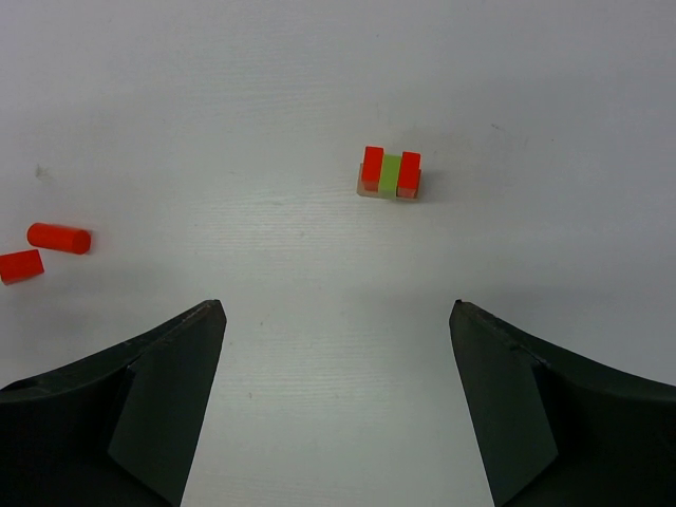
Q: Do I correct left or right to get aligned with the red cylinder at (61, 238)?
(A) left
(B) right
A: A
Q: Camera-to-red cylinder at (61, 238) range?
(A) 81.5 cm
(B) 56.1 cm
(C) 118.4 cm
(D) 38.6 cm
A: D
